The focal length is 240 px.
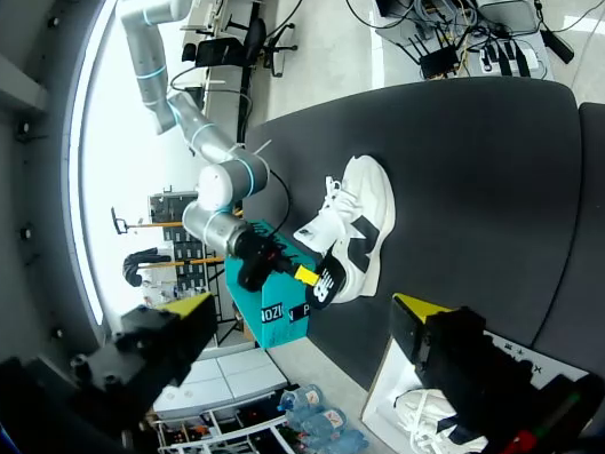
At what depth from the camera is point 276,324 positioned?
25.52 inches

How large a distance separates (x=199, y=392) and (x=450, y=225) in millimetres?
3245

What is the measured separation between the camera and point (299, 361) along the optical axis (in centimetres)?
250.4

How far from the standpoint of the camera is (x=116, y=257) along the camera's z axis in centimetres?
268.6

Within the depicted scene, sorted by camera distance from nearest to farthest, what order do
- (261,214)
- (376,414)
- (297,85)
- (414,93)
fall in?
(414,93)
(376,414)
(261,214)
(297,85)

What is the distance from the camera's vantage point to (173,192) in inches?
108.24

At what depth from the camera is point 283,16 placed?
6.836ft

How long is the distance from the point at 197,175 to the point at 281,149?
8.765 ft

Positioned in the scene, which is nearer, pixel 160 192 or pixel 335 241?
pixel 335 241

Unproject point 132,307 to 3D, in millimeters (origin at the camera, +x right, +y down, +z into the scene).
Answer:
(-2666, 1305, 2946)

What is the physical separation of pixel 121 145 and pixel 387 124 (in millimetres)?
3330

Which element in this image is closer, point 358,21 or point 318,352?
point 358,21

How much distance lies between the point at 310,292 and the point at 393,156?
0.30 metres

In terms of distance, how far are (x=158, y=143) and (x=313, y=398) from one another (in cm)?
360.0

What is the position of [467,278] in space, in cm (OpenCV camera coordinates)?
(25.5, 8.3, 30.4)

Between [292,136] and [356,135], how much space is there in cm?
28.9

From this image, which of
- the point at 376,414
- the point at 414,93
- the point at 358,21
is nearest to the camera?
the point at 414,93

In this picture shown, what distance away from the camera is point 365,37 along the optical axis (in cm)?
123.6

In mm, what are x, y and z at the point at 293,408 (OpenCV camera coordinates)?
(-85, 1865, 1946)

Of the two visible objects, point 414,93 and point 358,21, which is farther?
point 358,21

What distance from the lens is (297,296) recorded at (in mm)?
659

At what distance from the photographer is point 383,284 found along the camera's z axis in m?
0.46

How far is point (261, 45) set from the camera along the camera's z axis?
1.82m
